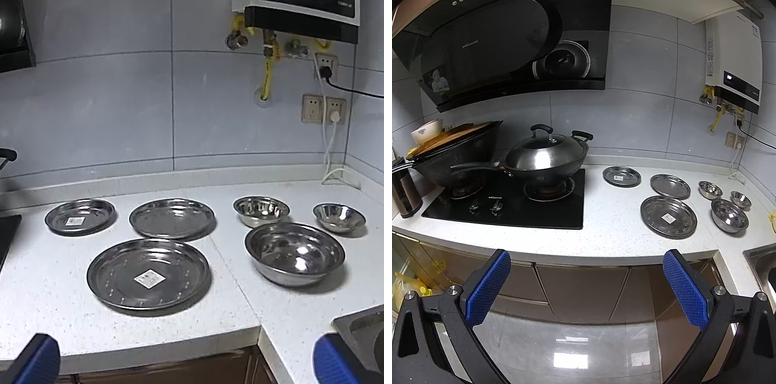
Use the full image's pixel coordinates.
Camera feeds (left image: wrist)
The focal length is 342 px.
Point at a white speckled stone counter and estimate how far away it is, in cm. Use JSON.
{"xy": [59, 288], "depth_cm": 56.9}
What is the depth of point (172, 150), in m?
0.93
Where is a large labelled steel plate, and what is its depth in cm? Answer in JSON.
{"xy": [149, 274], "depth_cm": 61.0}
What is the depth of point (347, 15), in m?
0.68
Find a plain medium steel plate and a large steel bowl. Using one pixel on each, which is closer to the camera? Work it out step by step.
Plain medium steel plate: at (173, 217), depth ≈ 80.0 cm
Large steel bowl: at (295, 253), depth ≈ 64.0 cm
Compare the depths: 64.0 < 80.0
Answer: large steel bowl
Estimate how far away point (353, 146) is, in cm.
101.0
